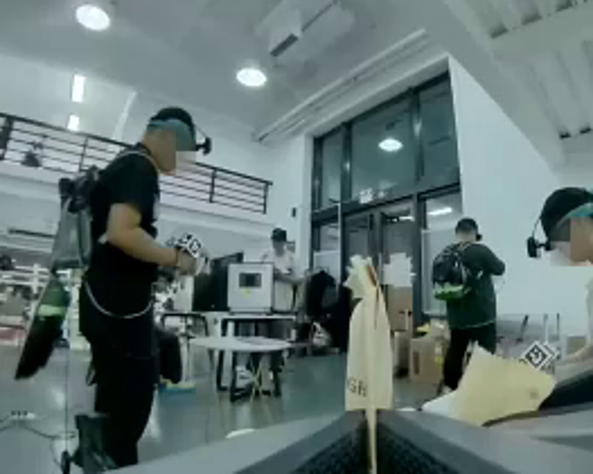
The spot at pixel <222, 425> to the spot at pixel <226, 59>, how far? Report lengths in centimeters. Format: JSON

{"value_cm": 541}

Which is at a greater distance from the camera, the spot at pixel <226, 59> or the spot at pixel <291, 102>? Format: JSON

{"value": "spot at pixel <291, 102>"}

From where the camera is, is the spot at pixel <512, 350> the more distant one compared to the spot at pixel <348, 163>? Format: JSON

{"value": false}

